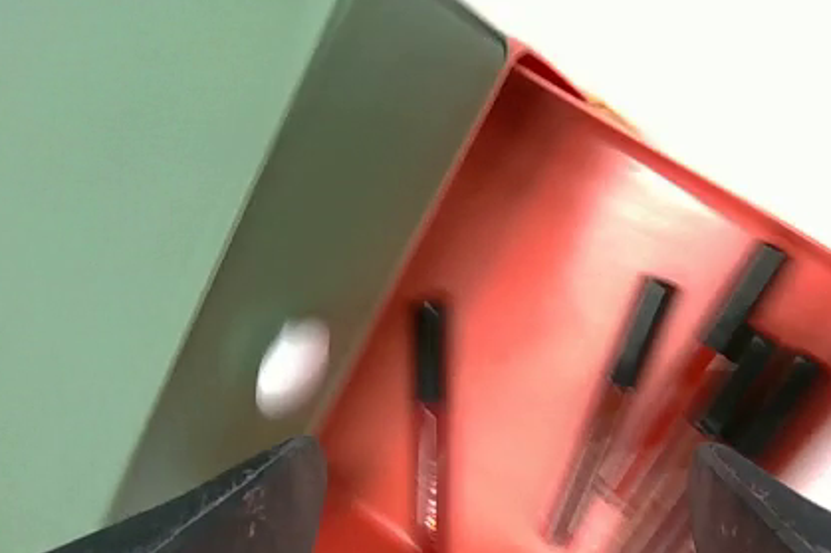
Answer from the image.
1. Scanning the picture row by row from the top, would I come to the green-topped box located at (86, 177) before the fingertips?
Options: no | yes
yes
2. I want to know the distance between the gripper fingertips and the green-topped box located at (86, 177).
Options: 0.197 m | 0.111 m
0.111 m
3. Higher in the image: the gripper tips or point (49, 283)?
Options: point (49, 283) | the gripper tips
point (49, 283)
